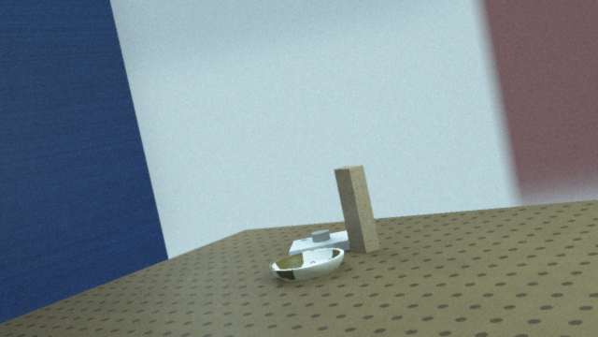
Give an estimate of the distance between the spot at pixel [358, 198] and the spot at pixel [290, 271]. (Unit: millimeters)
119
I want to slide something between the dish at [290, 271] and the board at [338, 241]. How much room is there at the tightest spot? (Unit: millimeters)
33
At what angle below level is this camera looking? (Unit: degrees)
4
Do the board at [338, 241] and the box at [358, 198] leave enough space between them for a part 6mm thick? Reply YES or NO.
YES
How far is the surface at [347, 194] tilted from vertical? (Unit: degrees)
0
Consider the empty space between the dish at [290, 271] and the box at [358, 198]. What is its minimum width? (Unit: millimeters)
30
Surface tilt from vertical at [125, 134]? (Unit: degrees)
0
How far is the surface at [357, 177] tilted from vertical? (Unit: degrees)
0
